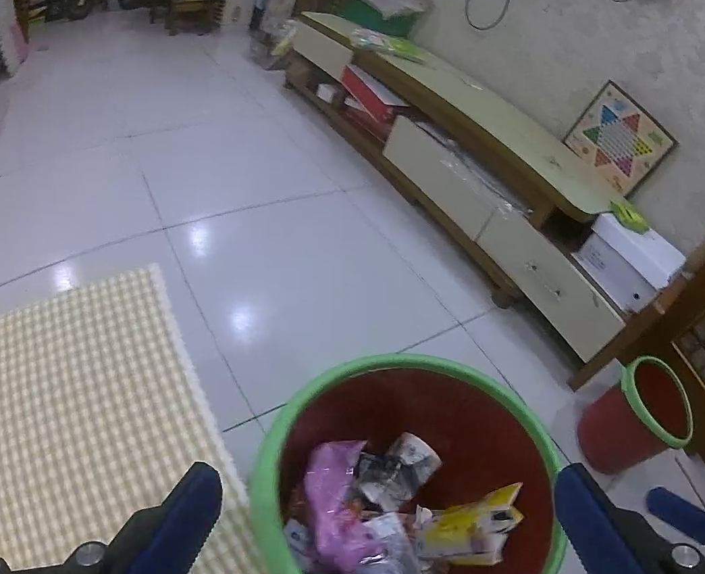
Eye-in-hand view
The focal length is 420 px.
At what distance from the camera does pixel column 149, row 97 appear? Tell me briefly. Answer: Roughly 158.6 cm.
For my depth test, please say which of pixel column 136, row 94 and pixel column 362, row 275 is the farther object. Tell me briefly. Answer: It would be pixel column 136, row 94.
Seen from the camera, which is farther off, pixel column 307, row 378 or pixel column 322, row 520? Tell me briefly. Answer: Pixel column 307, row 378, it's more distant.
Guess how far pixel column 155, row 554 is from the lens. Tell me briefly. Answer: Somewhere near 6.6 cm.
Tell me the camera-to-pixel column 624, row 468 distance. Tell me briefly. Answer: The depth is 81.4 cm.
